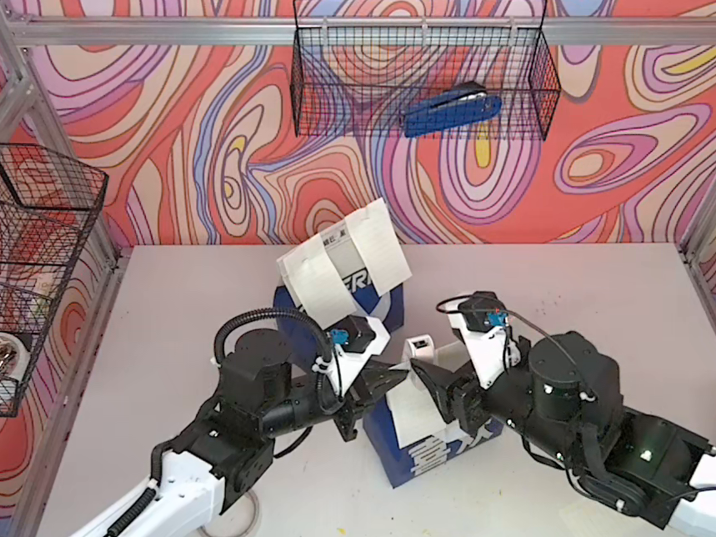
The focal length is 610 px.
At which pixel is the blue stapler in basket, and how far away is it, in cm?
(455, 112), 92.4 cm
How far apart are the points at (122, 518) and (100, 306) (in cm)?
80.1
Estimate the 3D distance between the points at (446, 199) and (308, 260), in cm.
39.8
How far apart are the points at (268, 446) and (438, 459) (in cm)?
34.4
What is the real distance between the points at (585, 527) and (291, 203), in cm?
75.8
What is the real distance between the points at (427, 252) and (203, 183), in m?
0.456
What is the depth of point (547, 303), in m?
1.150
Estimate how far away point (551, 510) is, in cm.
90.0
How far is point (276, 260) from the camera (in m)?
0.860
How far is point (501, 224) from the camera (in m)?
1.220
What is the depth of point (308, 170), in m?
1.121
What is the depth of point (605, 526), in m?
0.882
